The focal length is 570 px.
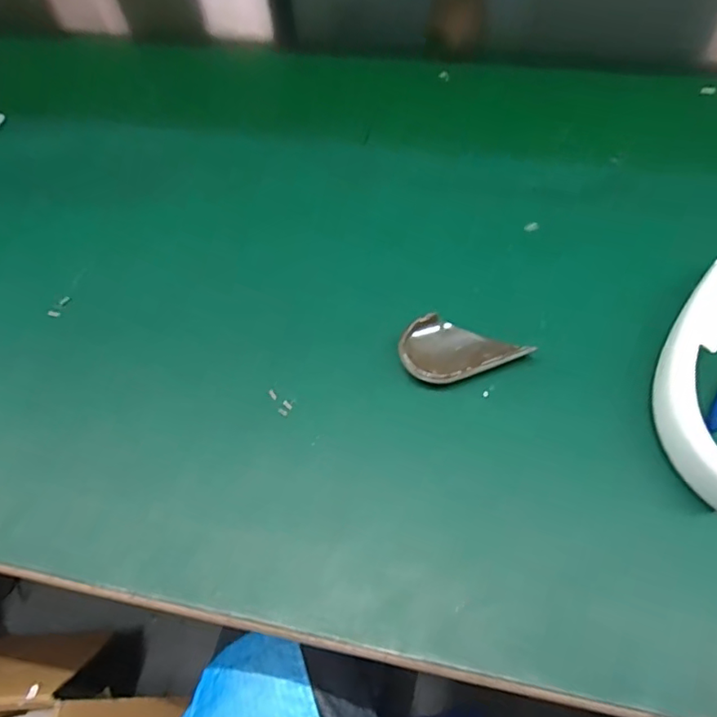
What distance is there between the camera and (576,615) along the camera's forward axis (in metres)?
0.296

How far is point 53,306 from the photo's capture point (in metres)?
0.434

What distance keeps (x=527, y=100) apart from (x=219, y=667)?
22.13 inches

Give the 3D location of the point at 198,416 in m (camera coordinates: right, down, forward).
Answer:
(-0.106, 0.039, 0.374)

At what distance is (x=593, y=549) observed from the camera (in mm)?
314

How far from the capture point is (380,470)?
13.52 inches

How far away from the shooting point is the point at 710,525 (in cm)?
31.2

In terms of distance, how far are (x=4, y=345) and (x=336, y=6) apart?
6.263 feet

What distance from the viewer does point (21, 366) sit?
40.7cm

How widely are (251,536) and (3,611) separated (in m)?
0.994

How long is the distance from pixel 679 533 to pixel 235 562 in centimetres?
25.6

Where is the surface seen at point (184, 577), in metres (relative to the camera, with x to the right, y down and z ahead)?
(-0.102, 0.128, 0.319)

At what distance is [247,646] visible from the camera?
43.4 cm

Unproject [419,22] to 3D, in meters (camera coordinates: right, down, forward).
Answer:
(0.210, -1.142, 2.073)

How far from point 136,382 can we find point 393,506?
19.7 centimetres

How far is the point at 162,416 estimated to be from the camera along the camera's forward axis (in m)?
0.377

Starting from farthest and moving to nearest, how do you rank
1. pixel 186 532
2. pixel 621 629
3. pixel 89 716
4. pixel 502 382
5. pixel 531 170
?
pixel 89 716, pixel 531 170, pixel 502 382, pixel 186 532, pixel 621 629

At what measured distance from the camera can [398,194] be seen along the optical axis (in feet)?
1.614

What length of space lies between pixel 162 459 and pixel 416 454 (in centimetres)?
16.2

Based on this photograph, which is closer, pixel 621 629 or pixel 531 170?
pixel 621 629

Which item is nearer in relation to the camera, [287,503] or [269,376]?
[287,503]

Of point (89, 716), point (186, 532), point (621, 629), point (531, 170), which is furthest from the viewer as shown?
point (89, 716)

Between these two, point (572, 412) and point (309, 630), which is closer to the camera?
point (309, 630)
